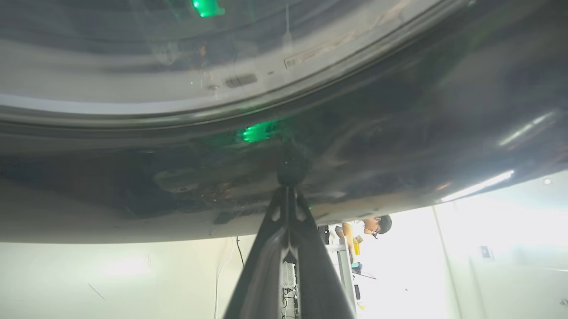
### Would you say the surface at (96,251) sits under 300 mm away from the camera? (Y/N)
N

